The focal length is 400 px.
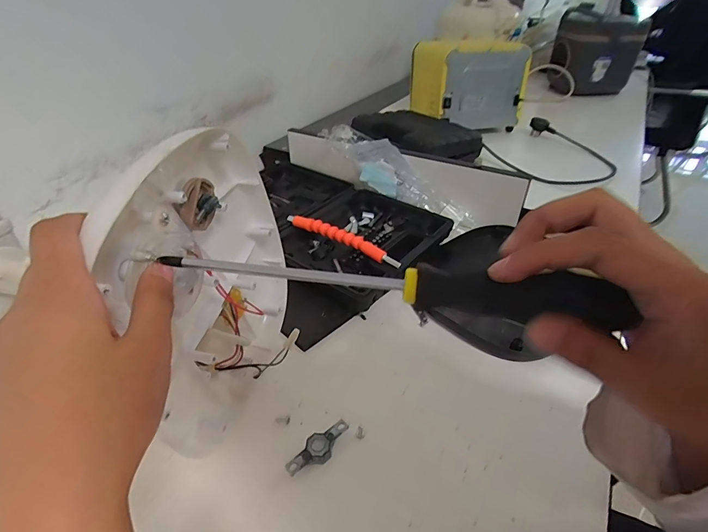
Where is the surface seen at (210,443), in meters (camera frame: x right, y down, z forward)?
(-0.114, 0.141, 0.314)

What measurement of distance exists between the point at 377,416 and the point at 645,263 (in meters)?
0.248

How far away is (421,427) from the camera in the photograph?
336mm

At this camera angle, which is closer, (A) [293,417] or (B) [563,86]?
(A) [293,417]

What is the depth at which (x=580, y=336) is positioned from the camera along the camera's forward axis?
0.164m

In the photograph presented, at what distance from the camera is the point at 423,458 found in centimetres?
31.7

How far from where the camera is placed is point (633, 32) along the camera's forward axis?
3.365 feet

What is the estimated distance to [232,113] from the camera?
29.73 inches

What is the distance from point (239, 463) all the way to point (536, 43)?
5.196 feet

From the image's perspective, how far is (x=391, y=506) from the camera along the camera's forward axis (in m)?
0.289

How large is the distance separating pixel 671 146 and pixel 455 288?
2.100 metres

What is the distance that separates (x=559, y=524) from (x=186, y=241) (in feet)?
1.030

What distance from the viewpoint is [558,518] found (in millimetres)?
279

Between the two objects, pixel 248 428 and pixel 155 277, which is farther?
pixel 248 428

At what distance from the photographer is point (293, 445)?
32.4 centimetres

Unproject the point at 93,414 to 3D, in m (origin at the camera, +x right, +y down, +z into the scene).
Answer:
(-0.084, 0.048, 0.127)

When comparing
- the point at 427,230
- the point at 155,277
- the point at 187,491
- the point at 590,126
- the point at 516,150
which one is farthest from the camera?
the point at 590,126

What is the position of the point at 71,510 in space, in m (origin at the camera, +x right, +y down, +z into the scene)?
(-0.080, 0.069, 0.112)

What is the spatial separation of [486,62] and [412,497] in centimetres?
78.8

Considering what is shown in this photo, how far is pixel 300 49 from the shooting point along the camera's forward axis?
1178mm

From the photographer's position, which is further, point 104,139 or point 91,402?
point 104,139

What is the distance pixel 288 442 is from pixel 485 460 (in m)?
0.159

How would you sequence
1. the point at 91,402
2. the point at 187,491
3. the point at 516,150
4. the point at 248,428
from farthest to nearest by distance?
the point at 516,150 → the point at 248,428 → the point at 187,491 → the point at 91,402
